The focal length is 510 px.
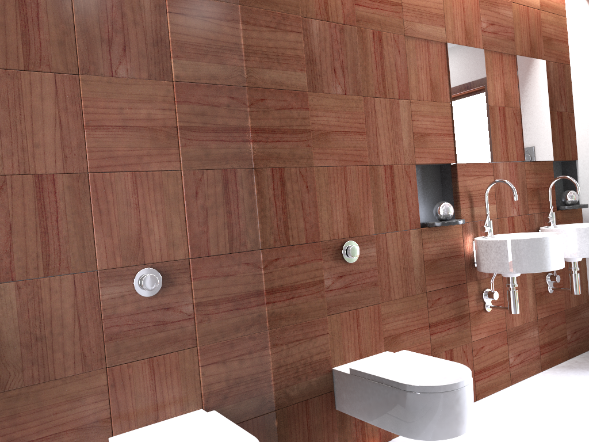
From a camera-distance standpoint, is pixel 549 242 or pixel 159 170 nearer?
pixel 549 242

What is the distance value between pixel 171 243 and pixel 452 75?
1.09 m

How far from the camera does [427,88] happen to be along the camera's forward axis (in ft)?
4.13

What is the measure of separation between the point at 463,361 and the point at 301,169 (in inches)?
31.7

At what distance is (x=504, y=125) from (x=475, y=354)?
1.75 feet

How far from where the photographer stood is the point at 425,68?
126cm

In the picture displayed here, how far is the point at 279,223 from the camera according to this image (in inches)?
73.4

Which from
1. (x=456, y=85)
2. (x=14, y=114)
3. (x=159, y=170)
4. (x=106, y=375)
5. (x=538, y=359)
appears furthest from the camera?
(x=159, y=170)

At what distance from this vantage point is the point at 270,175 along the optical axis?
1894 mm

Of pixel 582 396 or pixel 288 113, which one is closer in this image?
pixel 582 396

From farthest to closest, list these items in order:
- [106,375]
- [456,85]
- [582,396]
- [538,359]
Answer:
[106,375]
[456,85]
[538,359]
[582,396]

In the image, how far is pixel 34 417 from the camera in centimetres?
154

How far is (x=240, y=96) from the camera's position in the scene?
1.96 m

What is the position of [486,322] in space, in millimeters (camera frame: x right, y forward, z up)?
(442, 1175, -234)

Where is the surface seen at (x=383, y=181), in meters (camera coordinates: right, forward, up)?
(0.25, 1.41, 0.11)

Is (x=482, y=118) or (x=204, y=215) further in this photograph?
(x=204, y=215)

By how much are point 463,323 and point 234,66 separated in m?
1.28

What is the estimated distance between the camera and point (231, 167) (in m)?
1.93

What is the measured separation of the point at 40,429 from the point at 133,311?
1.42ft

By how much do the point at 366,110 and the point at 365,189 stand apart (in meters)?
0.22

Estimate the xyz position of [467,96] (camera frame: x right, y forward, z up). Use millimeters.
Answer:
(397, 1167, 284)

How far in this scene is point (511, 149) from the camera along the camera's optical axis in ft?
3.57

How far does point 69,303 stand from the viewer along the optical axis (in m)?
1.60
